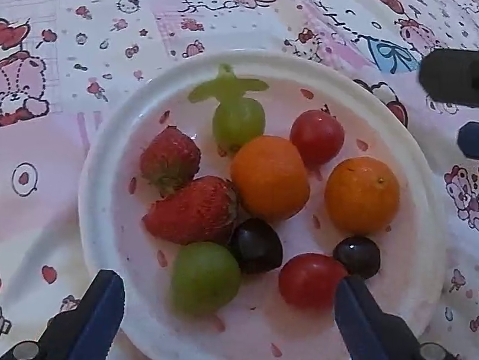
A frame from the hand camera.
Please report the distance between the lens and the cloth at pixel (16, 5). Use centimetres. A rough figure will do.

22 centimetres

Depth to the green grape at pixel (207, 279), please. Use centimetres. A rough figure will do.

15 centimetres

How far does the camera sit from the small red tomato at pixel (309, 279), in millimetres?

164 millimetres

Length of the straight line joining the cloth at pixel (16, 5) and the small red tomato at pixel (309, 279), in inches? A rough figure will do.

11 inches

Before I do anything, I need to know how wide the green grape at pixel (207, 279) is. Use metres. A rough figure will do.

0.03 metres

